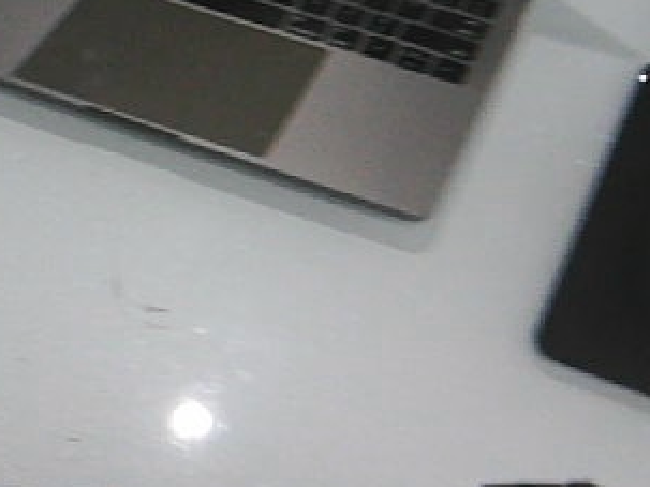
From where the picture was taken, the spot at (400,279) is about 46.9 cm away.
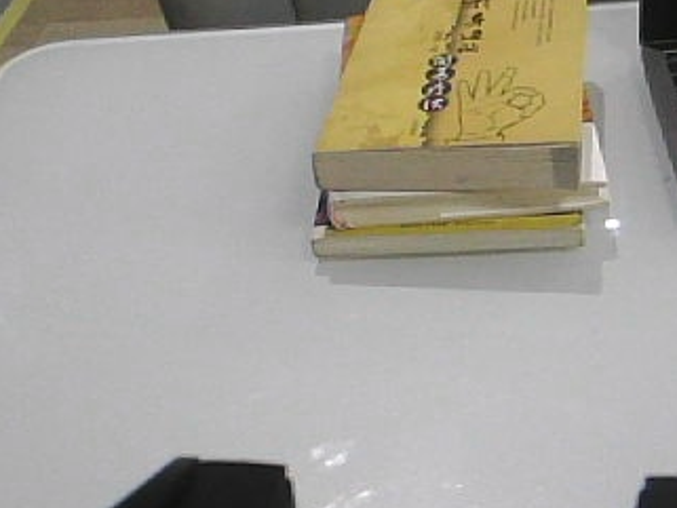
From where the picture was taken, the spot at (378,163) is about 56.6 cm away.
